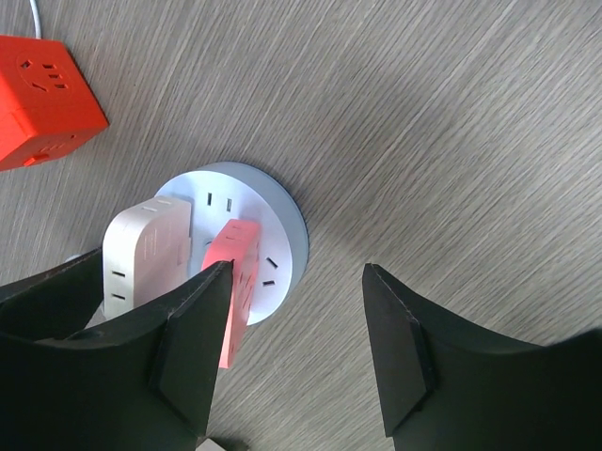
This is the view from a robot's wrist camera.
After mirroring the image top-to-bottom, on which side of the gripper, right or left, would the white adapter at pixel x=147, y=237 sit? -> left
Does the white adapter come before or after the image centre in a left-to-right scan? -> before
